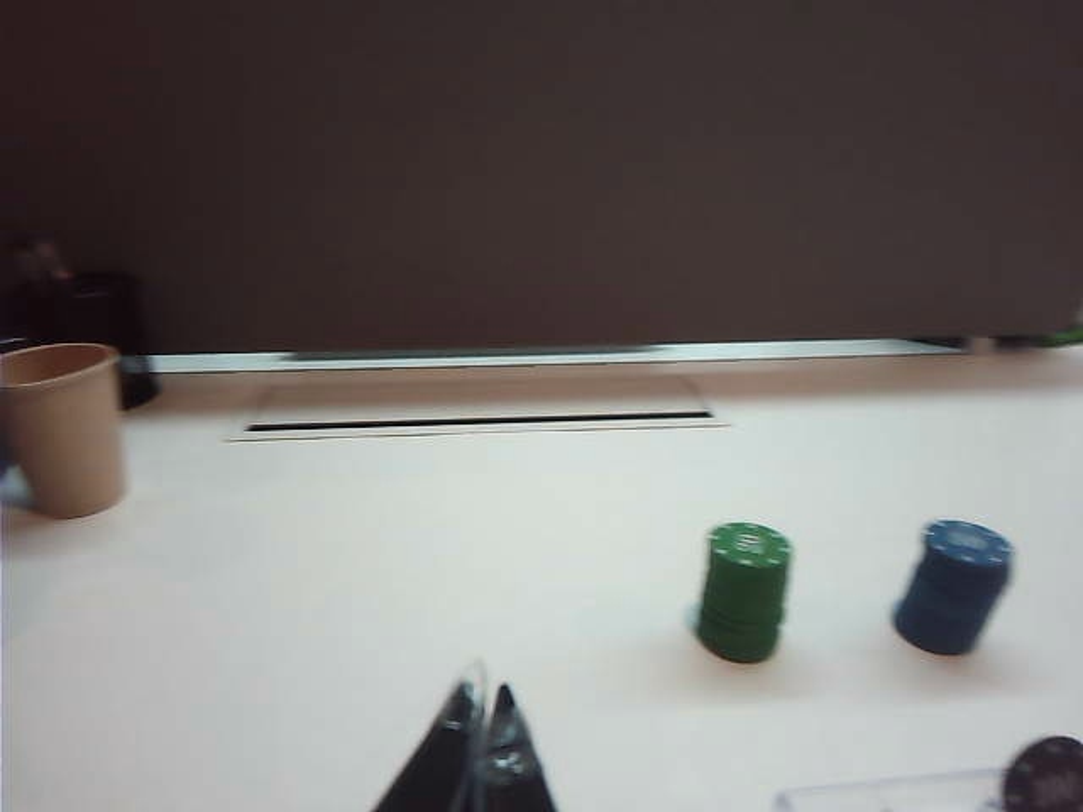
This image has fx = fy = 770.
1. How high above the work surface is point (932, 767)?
Its height is 0 millimetres.
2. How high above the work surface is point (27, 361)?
It's 89 millimetres up.
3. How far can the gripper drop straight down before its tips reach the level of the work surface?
The tips are 178 millimetres up.
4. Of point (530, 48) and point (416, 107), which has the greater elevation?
It's point (530, 48).
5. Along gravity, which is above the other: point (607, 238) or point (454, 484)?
Point (607, 238) is higher.
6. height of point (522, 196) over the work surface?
Its height is 160 millimetres.
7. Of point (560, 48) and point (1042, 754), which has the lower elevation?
It's point (1042, 754).
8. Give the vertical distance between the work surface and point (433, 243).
Its height is 121 millimetres.
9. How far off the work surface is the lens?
The camera is at 250 millimetres.
